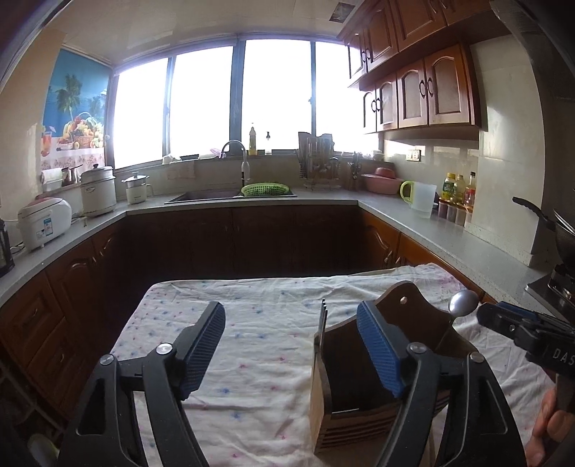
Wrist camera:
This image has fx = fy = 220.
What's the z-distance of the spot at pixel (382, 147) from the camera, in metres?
1.787 m

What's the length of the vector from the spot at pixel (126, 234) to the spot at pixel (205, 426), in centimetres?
133.1 cm

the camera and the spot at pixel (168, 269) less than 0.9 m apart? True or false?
False

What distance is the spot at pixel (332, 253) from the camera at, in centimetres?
132.3 cm

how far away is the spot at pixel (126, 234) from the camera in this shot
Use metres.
1.098 m

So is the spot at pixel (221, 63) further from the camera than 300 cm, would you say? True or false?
False

